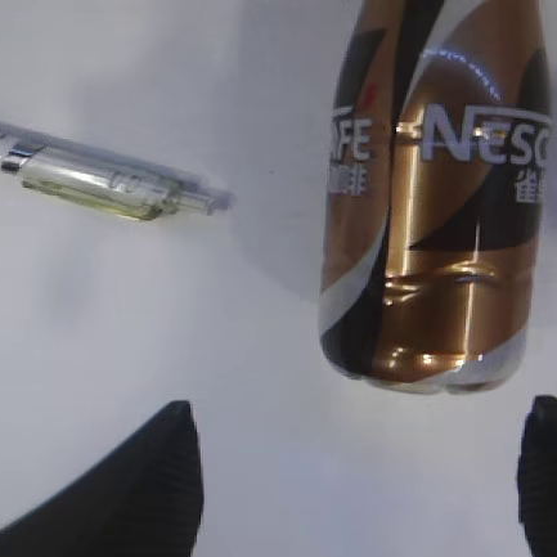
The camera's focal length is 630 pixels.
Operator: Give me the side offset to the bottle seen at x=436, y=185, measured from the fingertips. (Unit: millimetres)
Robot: Around 19 mm to the right.
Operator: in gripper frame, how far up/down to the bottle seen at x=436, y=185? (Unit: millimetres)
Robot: Move 33 mm up.
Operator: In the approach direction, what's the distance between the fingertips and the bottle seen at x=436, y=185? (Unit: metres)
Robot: The bottle seen at x=436, y=185: 0.043 m.
